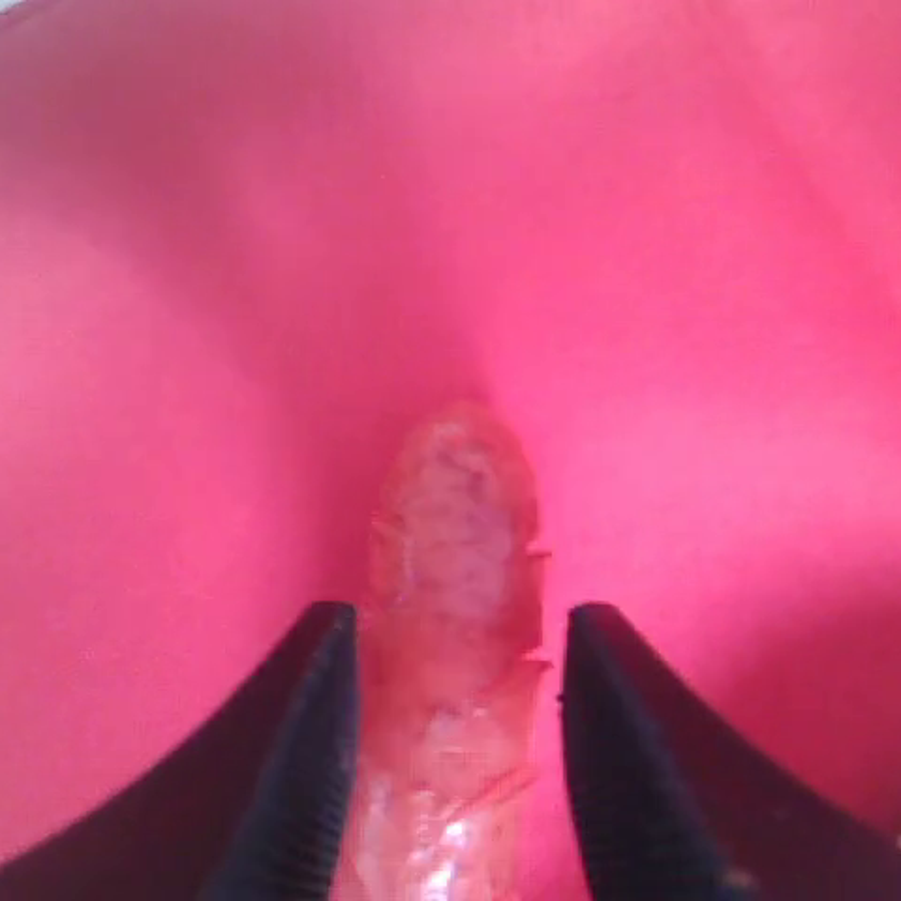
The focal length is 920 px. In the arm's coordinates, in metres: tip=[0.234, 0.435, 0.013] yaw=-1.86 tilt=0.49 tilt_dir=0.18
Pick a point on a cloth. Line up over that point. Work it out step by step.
Cloth: at (763, 282)
Going straight down, the gripper lands at: (507, 637)
Error right in the image ≈ 0.040 m
Error up in the image ≈ 0.058 m
Image right, in the arm's axes = (cos(yaw), sin(yaw)) = (cos(-1.86), sin(-1.86)) = (-0.285, -0.958)
Image up, in the arm's axes = (-sin(yaw), cos(yaw)) = (0.958, -0.285)
Move = error right · image right + error up · image up = 0.040 · (-0.285, -0.958) + 0.058 · (0.958, -0.285) = (0.044, -0.055) m
Goal = tip + move = (0.234, 0.435) + (0.044, -0.055) = (0.278, 0.380) m
Distance to move = √(0.044² + (-0.055)²) = 0.070 m
Lined up already (within 0.02 m)? 0.070 ≥ 0.02, so no
